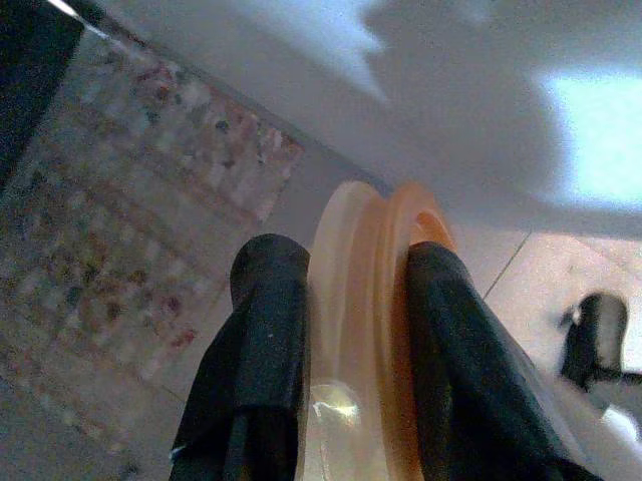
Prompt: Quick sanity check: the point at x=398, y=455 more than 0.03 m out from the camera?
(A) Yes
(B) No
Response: (A) Yes

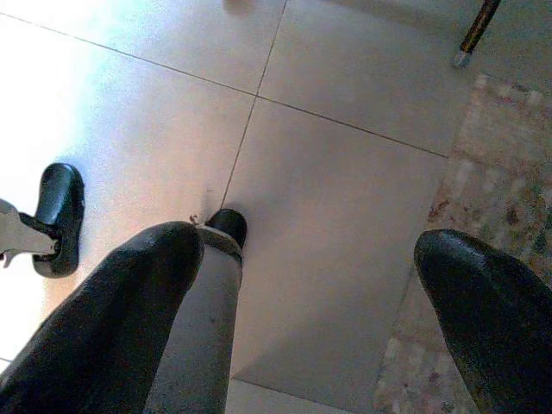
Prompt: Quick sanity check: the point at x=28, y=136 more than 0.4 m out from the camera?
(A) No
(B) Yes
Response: (B) Yes

